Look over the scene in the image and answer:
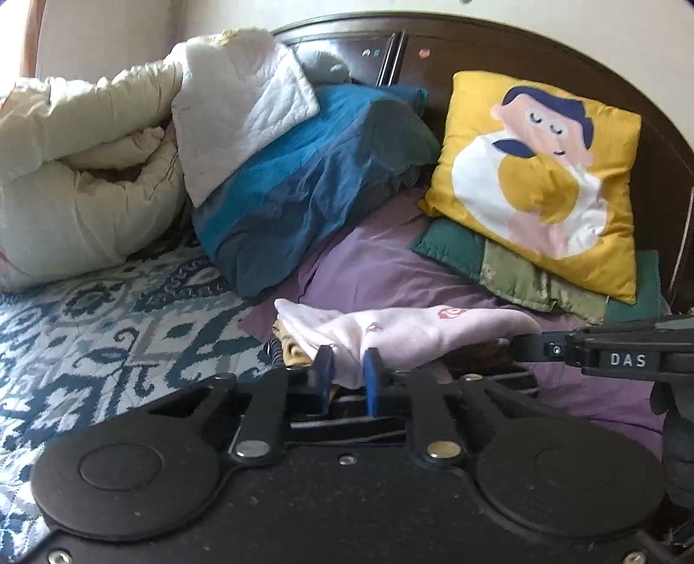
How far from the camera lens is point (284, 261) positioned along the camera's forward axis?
475mm

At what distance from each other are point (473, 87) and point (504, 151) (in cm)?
17.1

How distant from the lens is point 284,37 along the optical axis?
776mm

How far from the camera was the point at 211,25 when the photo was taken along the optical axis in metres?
0.948

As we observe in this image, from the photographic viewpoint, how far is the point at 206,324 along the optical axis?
1.366 feet

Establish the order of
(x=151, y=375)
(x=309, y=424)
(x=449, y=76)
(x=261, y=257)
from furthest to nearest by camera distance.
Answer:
(x=449, y=76), (x=261, y=257), (x=151, y=375), (x=309, y=424)

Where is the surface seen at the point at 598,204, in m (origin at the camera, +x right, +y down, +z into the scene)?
(0.376, -0.113, 0.372)

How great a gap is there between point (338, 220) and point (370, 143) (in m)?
0.124

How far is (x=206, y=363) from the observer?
1.176ft

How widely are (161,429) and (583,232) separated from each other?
51.9cm

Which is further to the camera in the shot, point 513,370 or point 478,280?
point 478,280

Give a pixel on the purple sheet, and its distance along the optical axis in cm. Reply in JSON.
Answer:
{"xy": [382, 269], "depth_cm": 42.2}

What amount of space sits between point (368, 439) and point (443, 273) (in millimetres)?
310

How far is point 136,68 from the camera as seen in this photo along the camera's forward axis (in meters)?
0.410

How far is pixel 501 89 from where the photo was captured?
447mm

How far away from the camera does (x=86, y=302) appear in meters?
0.410

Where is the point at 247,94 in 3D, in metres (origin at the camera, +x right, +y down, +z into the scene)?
(-0.184, -0.340, 0.503)

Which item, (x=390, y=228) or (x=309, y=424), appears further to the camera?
(x=390, y=228)
